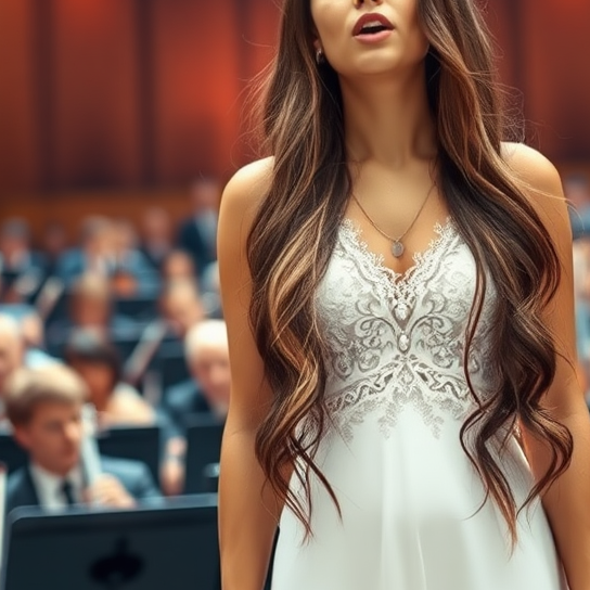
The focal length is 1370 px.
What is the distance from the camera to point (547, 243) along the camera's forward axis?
1.61m

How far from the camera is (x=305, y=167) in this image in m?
1.66

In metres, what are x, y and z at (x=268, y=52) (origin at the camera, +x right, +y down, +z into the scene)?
(-0.27, -2.50, 14.16)

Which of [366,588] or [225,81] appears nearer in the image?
[366,588]

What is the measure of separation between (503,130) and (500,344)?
29 centimetres

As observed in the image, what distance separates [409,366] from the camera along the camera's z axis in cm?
161

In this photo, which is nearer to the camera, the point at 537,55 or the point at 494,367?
the point at 494,367

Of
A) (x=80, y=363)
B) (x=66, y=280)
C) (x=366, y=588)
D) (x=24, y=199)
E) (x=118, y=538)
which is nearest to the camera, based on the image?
(x=366, y=588)

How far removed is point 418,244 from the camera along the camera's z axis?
1647 mm

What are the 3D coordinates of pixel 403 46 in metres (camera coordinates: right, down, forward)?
(0.13, -0.30, 1.62)

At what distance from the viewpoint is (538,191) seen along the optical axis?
1.66 m

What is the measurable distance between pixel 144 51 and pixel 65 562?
10.9 meters

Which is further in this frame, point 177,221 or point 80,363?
point 177,221

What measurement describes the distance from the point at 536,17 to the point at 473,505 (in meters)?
12.3

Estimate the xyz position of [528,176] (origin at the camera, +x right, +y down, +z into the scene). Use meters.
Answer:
(0.29, -0.15, 1.67)

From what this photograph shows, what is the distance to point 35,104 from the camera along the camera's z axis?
12627 mm

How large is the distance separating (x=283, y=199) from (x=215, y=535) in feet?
4.91

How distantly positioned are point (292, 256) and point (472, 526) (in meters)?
0.37

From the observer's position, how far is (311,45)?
5.59 ft

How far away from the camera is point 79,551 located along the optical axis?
299 centimetres

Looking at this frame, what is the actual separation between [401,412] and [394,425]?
0.02 metres

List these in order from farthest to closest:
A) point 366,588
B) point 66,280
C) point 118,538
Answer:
point 66,280 → point 118,538 → point 366,588

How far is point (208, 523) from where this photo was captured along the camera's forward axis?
301cm
